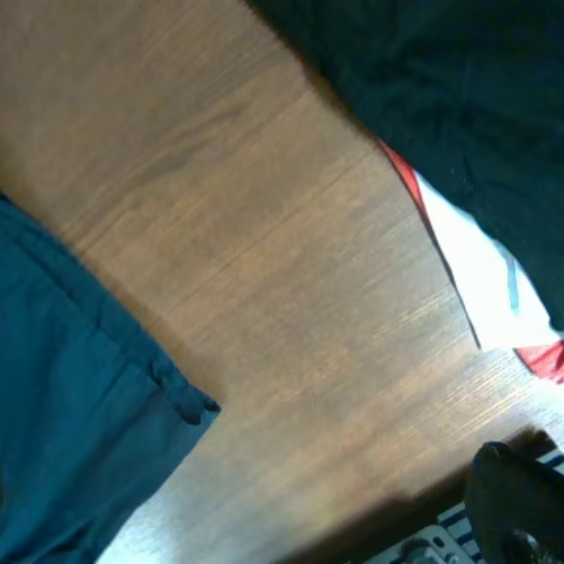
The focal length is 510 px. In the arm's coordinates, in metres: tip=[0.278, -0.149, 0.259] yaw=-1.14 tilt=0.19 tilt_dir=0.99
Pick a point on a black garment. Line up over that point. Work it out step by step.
Black garment: pixel (553, 104)
Spot straight below the gripper: (276, 228)
Offset right in the image ≈ 0.161 m
Offset up in the image ≈ 0.080 m
Image right, in the arm's axes = (cos(yaw), sin(yaw)) = (cos(-1.14), sin(-1.14)) = (0.418, -0.909)
Image up, in the arm's axes = (-sin(yaw), cos(yaw)) = (0.909, 0.418)
Move = offset right · image right + offset up · image up = 0.161 · (0.418, -0.909) + 0.080 · (0.909, 0.418) = (0.140, -0.113) m
New position = tip + move = (0.278, -0.149) + (0.140, -0.113) = (0.418, -0.262) m
Length of the move = √(0.140² + (-0.113)²) = 0.180 m
Lined up to begin with (within 0.02 m)? 0.180 ≥ 0.02, so no
